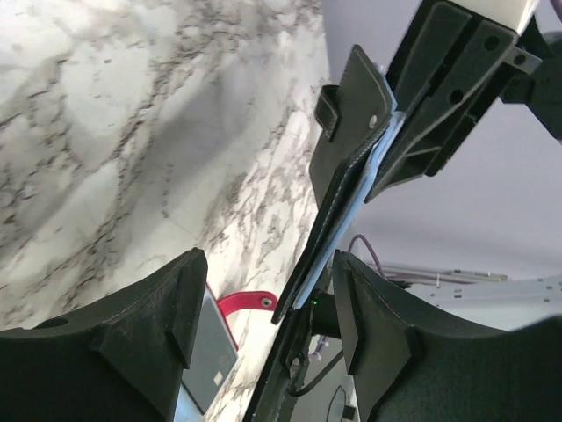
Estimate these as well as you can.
- How much distance separates the camera from the surface at (449,156)?
A. 3.8 in
B. 15.3 in
C. 9.6 in
D. 6.1 in
- C. 9.6 in
- Report the depth value at the surface at (460,14).
A. 2.0 in
B. 3.9 in
C. 7.7 in
D. 15.0 in
- C. 7.7 in
- Camera-to-surface at (192,270) range?
A. 1.4 in
B. 5.1 in
C. 3.3 in
D. 2.1 in
- B. 5.1 in
- Give me the range from the camera to the surface at (471,301).
A. 9.5 in
B. 5.9 in
C. 3.6 in
D. 15.4 in
- D. 15.4 in
- What's the as-the-crow-flies distance from the surface at (460,14) to the surface at (192,270)?
A. 8.0 in
B. 15.2 in
- A. 8.0 in
